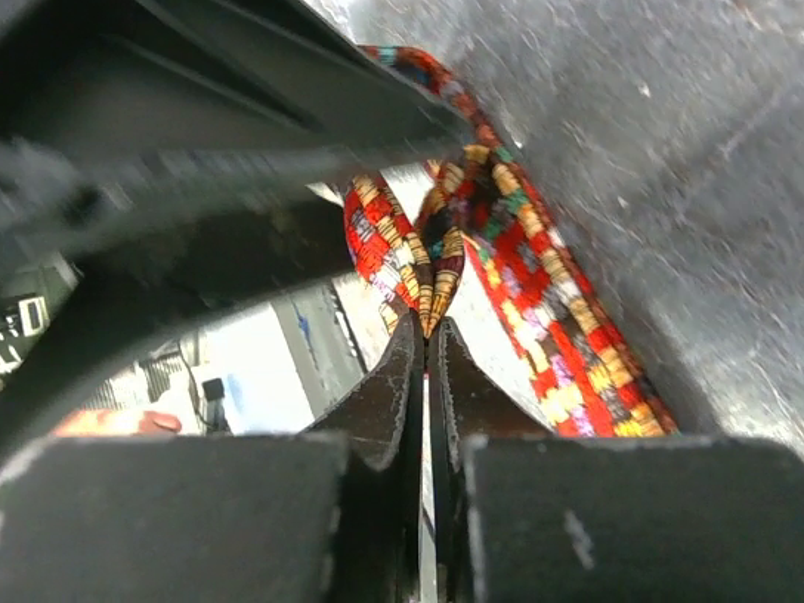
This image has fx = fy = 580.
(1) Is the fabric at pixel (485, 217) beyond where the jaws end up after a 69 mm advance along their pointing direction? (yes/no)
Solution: No
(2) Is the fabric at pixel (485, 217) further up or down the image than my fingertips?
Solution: In the image, the fabric at pixel (485, 217) appears further up.
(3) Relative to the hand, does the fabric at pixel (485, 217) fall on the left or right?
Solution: Hmm, right.
